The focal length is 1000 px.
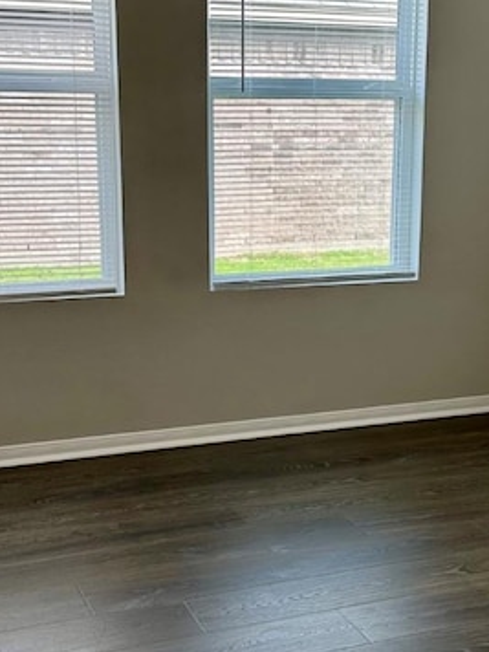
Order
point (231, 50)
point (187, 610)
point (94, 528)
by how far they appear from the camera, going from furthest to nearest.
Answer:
1. point (231, 50)
2. point (94, 528)
3. point (187, 610)

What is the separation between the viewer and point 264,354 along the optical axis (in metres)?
4.02

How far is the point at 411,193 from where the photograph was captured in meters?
4.16

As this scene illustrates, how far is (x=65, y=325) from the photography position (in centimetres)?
371

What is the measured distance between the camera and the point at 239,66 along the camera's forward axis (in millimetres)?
3774

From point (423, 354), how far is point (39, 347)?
164 centimetres

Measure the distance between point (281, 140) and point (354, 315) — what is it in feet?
2.58

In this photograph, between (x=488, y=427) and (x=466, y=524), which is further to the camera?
(x=488, y=427)

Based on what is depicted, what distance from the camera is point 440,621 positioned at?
2.55m

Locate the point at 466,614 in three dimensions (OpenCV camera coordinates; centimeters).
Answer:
(58, 75, 258)

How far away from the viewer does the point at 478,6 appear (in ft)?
13.4

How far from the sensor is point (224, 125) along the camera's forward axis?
12.5 feet

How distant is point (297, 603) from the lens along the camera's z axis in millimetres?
2660

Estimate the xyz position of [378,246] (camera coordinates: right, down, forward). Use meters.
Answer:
(0.56, -0.33, 4.16)

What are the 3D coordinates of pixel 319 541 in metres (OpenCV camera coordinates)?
(0.23, 0.66, 3.06)

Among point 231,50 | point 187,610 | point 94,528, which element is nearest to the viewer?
point 187,610

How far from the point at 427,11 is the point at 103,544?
96.2 inches

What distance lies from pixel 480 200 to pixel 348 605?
2179 mm

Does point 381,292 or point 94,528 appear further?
point 381,292

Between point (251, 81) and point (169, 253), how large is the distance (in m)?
0.72

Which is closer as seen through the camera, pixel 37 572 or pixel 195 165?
pixel 37 572

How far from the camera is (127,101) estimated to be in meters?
3.64

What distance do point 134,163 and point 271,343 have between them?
2.97 ft
